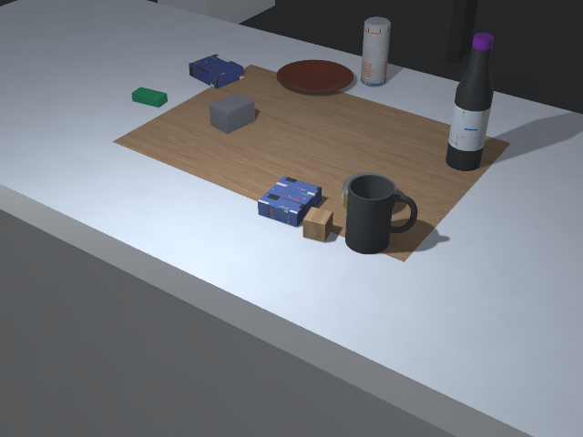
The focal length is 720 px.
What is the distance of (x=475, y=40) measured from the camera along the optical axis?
3.694 feet

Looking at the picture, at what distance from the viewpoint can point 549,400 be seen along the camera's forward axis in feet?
2.750

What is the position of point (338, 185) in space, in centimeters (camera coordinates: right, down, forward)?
(7.9, -5.6, 120.3)

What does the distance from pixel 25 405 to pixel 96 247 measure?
0.273m

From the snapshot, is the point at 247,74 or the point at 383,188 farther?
the point at 247,74

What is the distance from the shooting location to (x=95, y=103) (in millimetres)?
1442

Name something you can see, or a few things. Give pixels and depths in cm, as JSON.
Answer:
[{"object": "box", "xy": [289, 200], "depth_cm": 111.8}, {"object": "block", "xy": [232, 113], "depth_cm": 132.8}, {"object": "plate", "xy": [314, 76], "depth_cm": 153.7}]

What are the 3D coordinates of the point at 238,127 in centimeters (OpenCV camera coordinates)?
(-10.0, -17.2, 135.4)

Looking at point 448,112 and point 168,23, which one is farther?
point 168,23

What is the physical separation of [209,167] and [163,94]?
26.8 centimetres

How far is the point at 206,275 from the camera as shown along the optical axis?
101.6cm

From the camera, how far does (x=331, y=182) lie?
1.209 meters

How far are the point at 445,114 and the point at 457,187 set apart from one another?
0.259 metres

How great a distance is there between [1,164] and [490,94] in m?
0.840

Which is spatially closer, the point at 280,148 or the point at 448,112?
the point at 280,148

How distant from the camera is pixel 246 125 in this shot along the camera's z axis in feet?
4.490

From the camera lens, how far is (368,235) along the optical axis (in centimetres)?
103.4

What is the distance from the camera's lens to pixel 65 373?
56.0 cm
